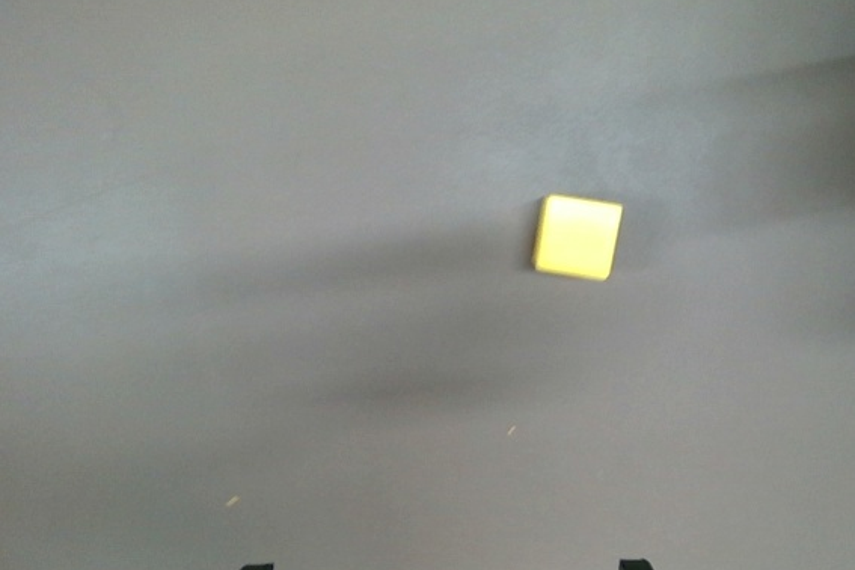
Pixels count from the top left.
Find the true width of the yellow block near <578, 229>.
(a) 0.03 m (b) 0.05 m
=> (b)
Along the viewing direction, how far away is the yellow block near <578, 229>?
(a) 0.38 m (b) 0.19 m
=> (a)
